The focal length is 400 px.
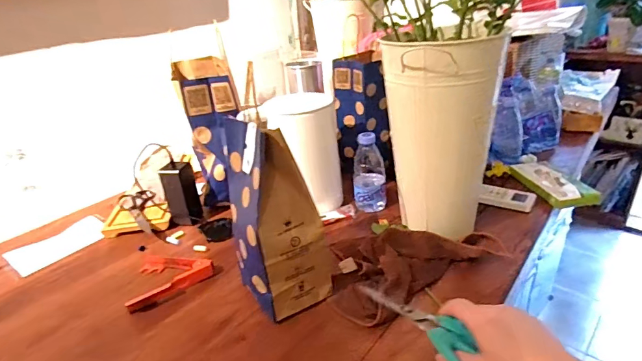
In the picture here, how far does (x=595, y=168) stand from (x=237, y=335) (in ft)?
6.60

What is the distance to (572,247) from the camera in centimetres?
173.5

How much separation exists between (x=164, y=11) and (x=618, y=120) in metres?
2.09

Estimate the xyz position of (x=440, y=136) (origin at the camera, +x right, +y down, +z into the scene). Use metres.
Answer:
(0.182, -0.068, 0.605)

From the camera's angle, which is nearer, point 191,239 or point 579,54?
point 191,239

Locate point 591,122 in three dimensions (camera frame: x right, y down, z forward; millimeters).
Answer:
(737, -158, 1083)

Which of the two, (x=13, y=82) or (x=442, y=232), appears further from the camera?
(x=13, y=82)

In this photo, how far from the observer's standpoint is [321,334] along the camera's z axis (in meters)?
0.54

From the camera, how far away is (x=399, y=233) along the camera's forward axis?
68.5 cm

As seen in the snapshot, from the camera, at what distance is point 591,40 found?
1826 millimetres

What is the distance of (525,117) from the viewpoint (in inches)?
39.51

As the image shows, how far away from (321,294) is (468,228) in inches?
11.69

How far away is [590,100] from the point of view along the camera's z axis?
1.12 m

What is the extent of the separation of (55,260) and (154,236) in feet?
0.58

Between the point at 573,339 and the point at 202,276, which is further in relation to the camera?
the point at 573,339

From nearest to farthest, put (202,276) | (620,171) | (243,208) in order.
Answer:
(243,208)
(202,276)
(620,171)

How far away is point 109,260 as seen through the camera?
2.416 feet

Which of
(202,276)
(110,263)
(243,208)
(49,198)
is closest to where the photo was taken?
(243,208)

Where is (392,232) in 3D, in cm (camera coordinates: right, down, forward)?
(12.4, 8.9, 68.8)

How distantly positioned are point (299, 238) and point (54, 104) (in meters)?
1.15

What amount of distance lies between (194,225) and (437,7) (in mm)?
628

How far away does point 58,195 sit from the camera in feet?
4.36

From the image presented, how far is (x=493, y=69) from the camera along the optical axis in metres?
0.56
